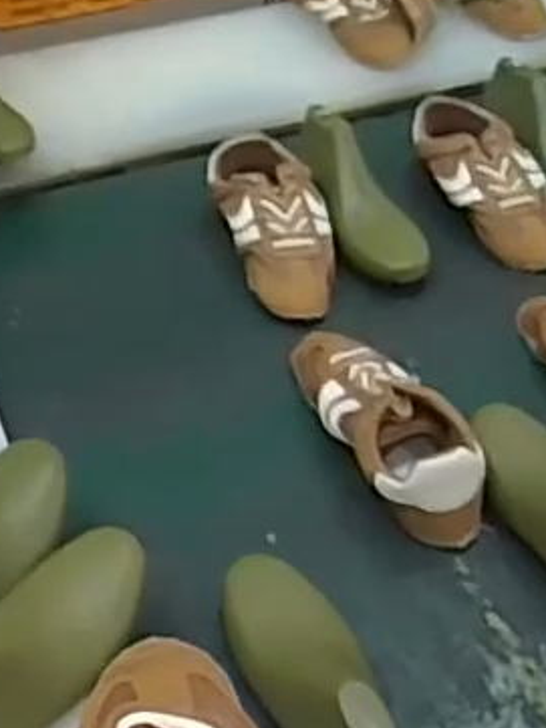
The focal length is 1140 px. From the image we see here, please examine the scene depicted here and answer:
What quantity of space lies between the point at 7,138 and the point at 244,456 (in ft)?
1.54

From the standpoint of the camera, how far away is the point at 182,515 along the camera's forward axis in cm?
90.0

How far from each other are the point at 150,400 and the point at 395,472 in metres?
0.25

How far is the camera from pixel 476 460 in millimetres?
844

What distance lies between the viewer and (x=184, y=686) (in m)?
0.43

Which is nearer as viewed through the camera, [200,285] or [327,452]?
[327,452]

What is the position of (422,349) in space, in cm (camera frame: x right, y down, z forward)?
(14.0, -1.2, 109.6)

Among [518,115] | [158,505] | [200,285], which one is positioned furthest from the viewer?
[518,115]

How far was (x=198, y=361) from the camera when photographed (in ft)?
3.44

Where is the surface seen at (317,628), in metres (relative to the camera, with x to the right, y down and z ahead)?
(0.030, 0.179, 0.762)

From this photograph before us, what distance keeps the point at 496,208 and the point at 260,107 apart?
0.954ft

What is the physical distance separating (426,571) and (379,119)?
606 millimetres

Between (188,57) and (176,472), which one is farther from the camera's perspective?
(188,57)

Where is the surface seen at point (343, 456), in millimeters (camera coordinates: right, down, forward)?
(57, 76, 931)

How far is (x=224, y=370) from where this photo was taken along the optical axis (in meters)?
1.03

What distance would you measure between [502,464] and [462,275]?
0.29m

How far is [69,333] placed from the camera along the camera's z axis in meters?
1.06

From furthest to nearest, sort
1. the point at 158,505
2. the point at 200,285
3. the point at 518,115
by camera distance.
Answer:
1. the point at 518,115
2. the point at 200,285
3. the point at 158,505

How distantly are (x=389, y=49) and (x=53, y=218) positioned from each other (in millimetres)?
457

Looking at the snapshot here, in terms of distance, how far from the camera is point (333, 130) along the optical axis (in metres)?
1.19

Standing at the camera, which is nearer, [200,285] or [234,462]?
[234,462]

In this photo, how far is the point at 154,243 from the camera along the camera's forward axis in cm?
119.1

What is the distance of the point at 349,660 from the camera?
73.7 centimetres
